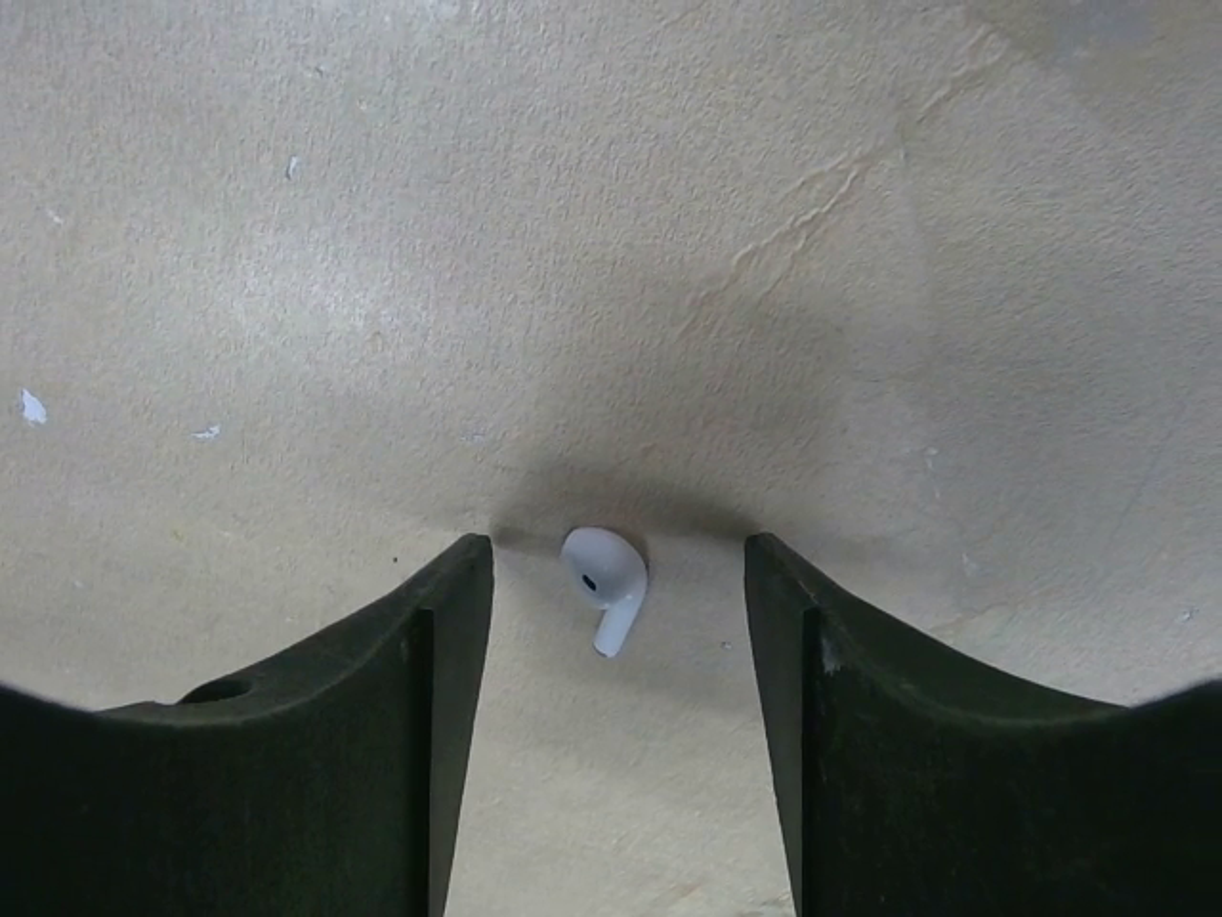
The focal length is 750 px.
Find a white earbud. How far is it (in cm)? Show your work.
Position in the image: (604, 564)
Endpoints: (584, 596), (647, 573)
Size in the image = sqrt((647 - 584)**2 + (596 - 573)**2) = 67 px
Physical size ~ 1.4 cm
Distance = focal length * physical size / size in the image = 750 * 1.4 / 67 = 15.7 cm
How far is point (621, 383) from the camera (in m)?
0.14
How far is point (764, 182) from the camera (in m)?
0.12
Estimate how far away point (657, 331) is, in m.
0.13
